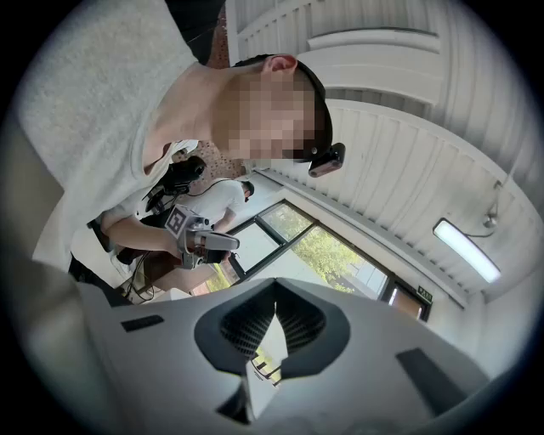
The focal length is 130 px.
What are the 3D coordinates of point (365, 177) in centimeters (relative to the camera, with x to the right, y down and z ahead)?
(131.2, -54.0, 153.5)

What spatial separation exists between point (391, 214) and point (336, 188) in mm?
960

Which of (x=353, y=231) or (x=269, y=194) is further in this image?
(x=269, y=194)

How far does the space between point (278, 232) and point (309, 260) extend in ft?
2.539

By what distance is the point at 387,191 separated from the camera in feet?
4.497

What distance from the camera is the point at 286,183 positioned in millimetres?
2729

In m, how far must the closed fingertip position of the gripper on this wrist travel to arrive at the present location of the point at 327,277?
1.977

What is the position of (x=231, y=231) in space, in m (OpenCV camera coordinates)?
(-0.794, 0.295, 2.392)

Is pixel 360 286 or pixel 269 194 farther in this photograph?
pixel 269 194

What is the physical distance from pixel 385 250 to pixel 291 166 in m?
2.297

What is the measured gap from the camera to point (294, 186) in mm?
2601

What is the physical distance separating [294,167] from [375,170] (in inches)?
60.45

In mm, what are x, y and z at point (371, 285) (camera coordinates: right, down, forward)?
(1469, 1032, 1503)

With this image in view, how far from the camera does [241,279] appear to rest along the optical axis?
1.729 metres

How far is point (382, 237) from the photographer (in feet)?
5.029

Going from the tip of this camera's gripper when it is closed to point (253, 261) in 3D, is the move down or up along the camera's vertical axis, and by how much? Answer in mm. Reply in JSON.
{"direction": "down", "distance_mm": 679}

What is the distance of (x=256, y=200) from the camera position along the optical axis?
8.421 ft

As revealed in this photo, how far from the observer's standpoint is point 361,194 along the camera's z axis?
1710mm

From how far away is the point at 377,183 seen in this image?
142.8 centimetres

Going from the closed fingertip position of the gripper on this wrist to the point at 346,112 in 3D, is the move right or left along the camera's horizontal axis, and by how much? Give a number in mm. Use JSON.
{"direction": "right", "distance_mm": 959}

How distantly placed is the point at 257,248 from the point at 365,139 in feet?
7.493

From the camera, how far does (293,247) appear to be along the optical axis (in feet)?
6.904

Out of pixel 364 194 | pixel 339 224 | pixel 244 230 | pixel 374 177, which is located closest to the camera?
pixel 374 177

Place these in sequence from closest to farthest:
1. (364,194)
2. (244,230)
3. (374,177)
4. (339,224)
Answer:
(374,177) → (364,194) → (339,224) → (244,230)

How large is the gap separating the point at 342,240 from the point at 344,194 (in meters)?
0.779

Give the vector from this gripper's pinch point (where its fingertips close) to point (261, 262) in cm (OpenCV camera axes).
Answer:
(-16.7, 65.7, 176.5)
